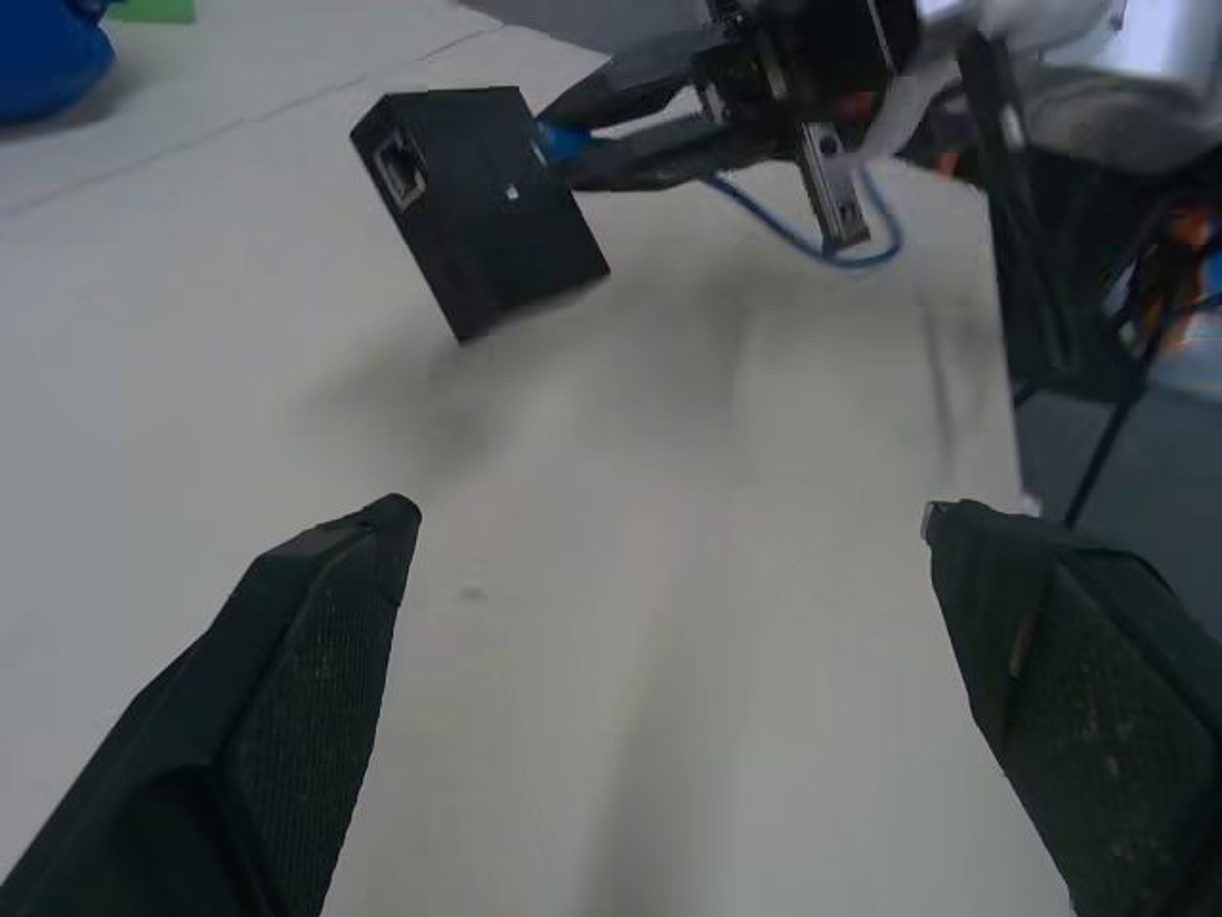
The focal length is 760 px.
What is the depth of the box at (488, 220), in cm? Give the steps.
Actual size ≈ 5.8 cm
Opposite edges: (424, 92), (530, 304)
Size in pixels = √((530 − 424)² + (304 − 92)²) = 237 px
Distance from the camera = focal length × actual size ÷ size in pixels = 760 × 5.8 ÷ 237 = 18.6 cm
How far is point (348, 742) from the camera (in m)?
0.078
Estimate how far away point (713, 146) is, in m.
0.229
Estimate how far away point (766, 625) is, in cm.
21.4
